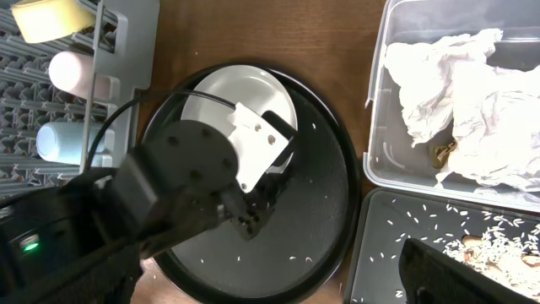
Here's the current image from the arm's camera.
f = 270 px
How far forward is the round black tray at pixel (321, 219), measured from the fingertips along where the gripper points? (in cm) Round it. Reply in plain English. The approach-axis offset between the TCP and the round black tray is 23 cm.
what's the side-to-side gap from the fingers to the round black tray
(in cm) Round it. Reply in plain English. To be in line with the round black tray, the fingertips should slide 7 cm to the right.
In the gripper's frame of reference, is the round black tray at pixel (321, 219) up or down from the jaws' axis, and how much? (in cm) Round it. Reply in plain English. The up/down offset of the round black tray at pixel (321, 219) from the tool axis, in the gripper's frame, is 17 cm down.
